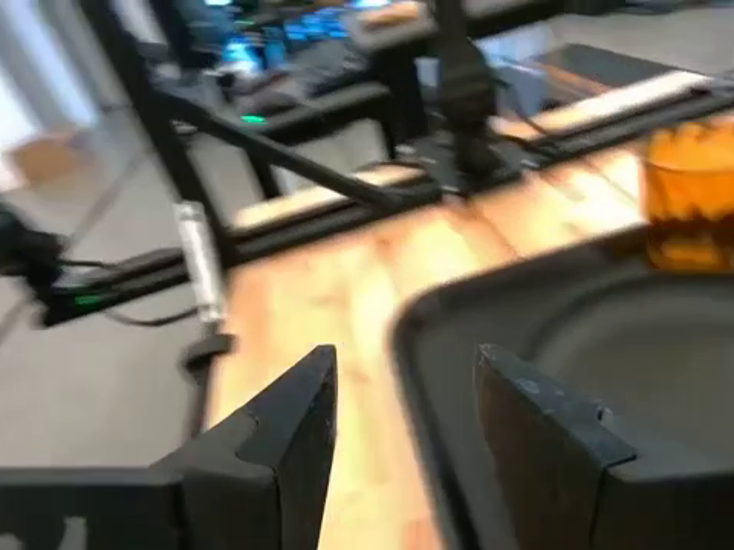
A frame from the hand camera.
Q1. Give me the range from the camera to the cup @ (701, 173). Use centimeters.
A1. 38cm.

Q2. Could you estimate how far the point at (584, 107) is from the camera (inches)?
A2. 30in.

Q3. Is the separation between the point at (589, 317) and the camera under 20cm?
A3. No.

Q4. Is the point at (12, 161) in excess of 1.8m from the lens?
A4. Yes.

